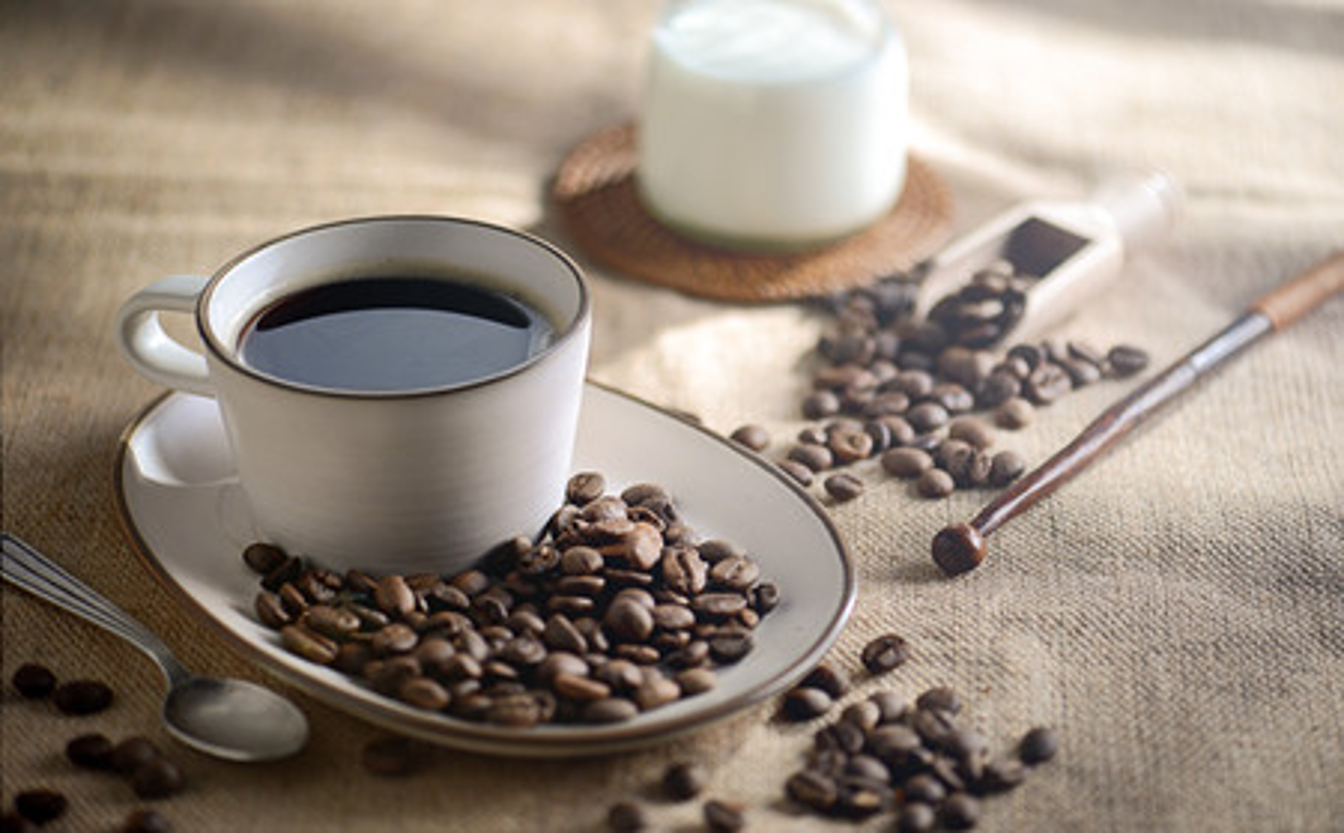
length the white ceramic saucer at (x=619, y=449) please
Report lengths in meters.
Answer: approximately 0.17 meters
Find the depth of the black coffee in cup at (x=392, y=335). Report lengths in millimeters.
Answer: approximately 568 millimeters
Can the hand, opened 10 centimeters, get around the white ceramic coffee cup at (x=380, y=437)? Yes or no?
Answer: yes
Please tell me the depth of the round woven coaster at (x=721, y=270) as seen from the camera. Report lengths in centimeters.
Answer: approximately 74 centimeters
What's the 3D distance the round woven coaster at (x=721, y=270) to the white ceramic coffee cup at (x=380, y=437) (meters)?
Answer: approximately 0.23 meters
